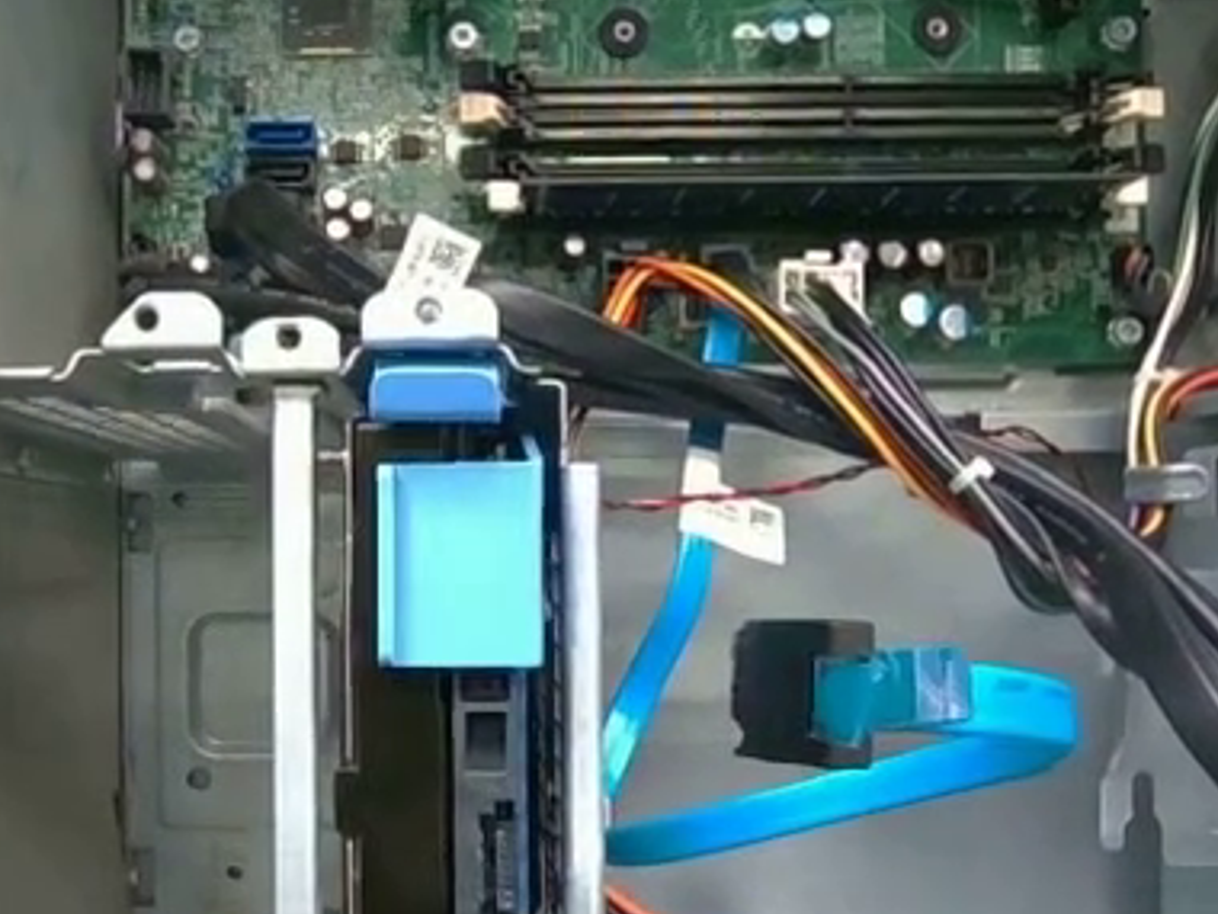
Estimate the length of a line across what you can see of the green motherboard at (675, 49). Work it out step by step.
Real span ≈ 24.5 cm
Opposite edges: (129, 42), (1142, 55)
Span in pixels = √((1142 − 129)² + (55 − 42)²) = 1013 px
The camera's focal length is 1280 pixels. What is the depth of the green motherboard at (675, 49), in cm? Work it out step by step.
Distance from the camera = focal length × real span / span in pixels = 1280 × 24.5 / 1013 = 31.0 cm
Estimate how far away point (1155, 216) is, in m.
0.310
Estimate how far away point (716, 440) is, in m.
0.264
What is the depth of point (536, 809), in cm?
17.3
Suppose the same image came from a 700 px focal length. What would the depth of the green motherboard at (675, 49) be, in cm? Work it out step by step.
Distance from the camera = focal length × real span / span in pixels = 700 × 24.5 / 1013 = 16.9 cm
